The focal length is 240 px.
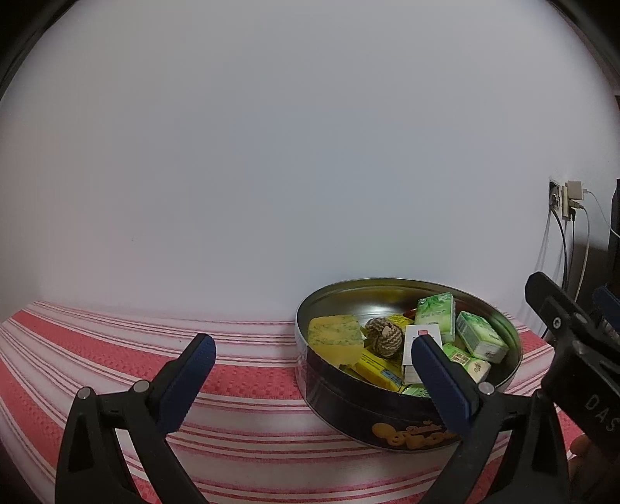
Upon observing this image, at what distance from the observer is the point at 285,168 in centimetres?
27.9

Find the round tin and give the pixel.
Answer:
(349,407)

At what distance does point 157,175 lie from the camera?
261mm

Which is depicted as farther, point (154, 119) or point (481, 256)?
point (481, 256)

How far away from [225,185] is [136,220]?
0.15m

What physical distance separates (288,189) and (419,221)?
0.19 meters

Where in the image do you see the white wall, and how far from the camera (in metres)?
(271, 155), 0.271 metres

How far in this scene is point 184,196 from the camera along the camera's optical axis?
0.28 metres

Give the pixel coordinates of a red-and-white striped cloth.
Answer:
(116, 349)

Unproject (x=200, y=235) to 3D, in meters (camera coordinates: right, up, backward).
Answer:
(-0.146, 0.043, -0.297)

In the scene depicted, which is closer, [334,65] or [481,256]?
[334,65]

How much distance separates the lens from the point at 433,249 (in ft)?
1.09

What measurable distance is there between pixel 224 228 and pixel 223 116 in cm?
15.3

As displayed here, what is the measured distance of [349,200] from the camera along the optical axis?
0.978 ft

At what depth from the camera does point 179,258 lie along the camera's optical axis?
302 millimetres

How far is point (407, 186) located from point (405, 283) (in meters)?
0.14

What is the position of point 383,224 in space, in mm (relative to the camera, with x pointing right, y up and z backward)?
(103, 58, -312)

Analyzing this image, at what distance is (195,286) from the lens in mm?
316

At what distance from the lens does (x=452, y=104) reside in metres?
0.26
